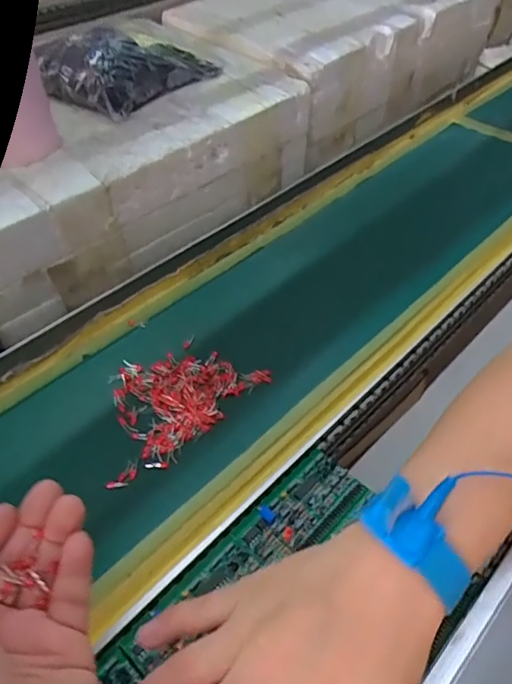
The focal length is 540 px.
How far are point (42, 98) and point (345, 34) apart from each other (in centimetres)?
42.4

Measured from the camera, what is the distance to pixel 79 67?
22.28 inches

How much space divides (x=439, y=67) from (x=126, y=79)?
598 millimetres

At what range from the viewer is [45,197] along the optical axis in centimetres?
48.2

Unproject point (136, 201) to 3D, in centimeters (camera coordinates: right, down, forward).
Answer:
(-12.1, -14.3, 54.7)

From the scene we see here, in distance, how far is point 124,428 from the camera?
37.7 centimetres

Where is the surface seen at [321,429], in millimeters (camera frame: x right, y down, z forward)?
(46, 61, 378)

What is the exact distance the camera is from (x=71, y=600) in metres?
0.236

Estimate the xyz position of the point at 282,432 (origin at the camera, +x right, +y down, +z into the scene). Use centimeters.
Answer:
(1.8, 6.2, 37.0)

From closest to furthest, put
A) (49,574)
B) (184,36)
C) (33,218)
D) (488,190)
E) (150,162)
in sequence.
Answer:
(49,574), (33,218), (150,162), (488,190), (184,36)

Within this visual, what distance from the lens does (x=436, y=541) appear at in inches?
9.15

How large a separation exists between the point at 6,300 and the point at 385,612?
0.419 m

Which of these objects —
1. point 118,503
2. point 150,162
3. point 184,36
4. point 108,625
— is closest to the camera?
point 108,625

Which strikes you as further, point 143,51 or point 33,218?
point 143,51

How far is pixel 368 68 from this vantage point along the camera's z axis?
2.425 ft

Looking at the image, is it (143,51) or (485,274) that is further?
(143,51)

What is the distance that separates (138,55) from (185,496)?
47.2 cm

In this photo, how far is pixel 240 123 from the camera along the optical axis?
592 millimetres

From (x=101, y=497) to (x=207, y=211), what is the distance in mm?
384

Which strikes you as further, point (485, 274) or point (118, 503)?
point (485, 274)

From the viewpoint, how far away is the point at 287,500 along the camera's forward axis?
344mm

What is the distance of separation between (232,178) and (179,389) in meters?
0.326

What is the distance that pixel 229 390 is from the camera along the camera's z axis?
0.397 metres
